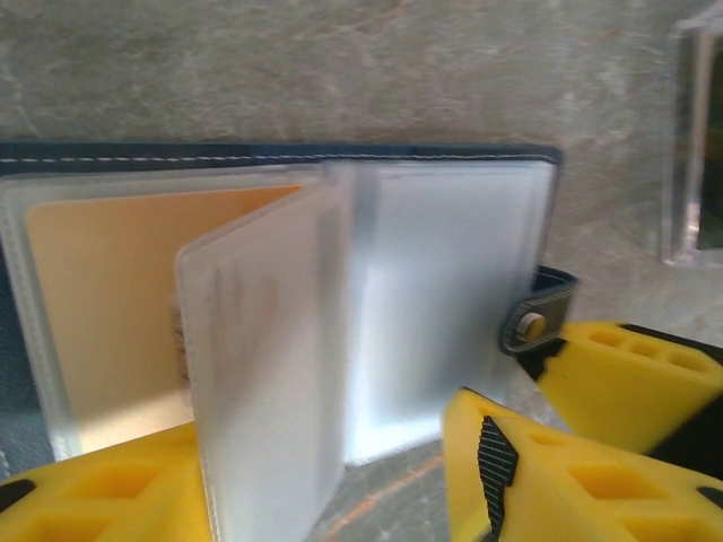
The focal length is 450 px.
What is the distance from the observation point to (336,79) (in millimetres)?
103

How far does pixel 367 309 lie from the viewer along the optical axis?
0.12 m

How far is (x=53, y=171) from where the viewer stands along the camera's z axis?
0.271 feet

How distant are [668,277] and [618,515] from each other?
7.73 inches

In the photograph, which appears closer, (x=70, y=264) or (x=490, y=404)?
(x=70, y=264)

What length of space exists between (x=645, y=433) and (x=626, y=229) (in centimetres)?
8.0

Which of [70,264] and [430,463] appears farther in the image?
[430,463]

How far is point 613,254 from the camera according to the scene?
0.18 m

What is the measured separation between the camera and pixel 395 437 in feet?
0.49

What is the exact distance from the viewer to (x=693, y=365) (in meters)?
0.14

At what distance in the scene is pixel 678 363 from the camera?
14.6 centimetres

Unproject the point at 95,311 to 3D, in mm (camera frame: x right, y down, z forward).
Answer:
(-55, 8, 92)

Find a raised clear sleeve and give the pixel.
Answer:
[272, 374]

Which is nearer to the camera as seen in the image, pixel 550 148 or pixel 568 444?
pixel 568 444

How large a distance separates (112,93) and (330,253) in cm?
5.6

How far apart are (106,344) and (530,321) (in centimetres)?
11.4

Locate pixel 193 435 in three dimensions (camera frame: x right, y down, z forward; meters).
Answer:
(-0.029, 0.030, 0.080)

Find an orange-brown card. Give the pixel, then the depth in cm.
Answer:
(114,306), 9.4 cm

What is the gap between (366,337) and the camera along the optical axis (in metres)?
0.13
